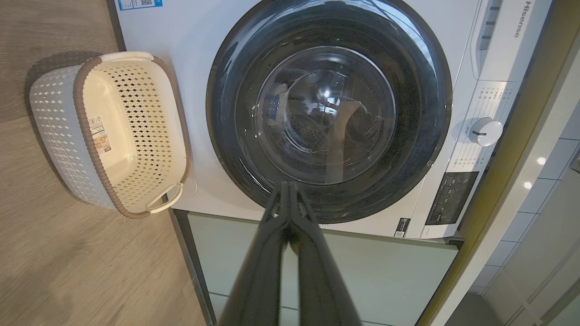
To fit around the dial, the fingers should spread 5.7 cm.
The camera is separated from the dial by 40.3 cm.
